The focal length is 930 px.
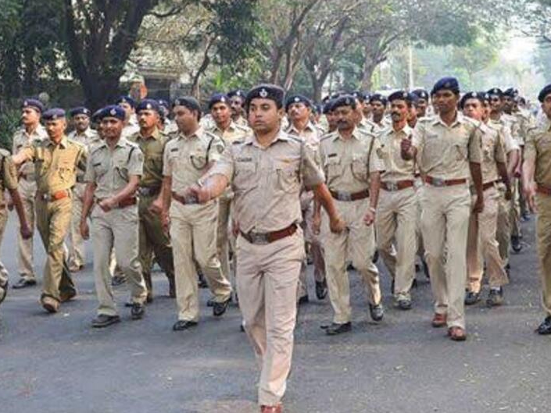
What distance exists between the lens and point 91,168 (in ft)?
27.0

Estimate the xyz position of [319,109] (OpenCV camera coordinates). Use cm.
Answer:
(71, -158, 1517)

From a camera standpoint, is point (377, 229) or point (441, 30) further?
point (441, 30)

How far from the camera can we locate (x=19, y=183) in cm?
1066

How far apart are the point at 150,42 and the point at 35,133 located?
63.5ft

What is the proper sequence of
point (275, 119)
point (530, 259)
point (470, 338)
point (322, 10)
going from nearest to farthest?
point (275, 119) → point (470, 338) → point (530, 259) → point (322, 10)

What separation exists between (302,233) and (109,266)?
2.96 meters

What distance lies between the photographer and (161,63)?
35275 millimetres

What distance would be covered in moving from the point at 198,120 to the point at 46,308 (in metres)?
2.35

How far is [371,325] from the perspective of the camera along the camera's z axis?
25.4ft

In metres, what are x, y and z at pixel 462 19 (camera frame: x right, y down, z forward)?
(8.07, -8.11, 40.27)

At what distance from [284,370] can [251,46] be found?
21145 mm

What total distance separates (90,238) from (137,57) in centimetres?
2150

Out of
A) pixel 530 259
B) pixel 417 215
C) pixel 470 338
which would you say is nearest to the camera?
pixel 470 338

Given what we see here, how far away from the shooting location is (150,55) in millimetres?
35243

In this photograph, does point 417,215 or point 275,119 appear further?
point 417,215

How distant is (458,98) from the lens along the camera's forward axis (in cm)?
730

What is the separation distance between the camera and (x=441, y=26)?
1596 inches

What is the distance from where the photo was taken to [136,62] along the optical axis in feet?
93.7

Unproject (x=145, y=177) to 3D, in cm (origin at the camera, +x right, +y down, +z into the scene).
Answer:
(-122, -27, 872)

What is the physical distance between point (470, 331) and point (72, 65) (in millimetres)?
18567

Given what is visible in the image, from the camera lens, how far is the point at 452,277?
706 cm

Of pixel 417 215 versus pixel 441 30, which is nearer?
pixel 417 215
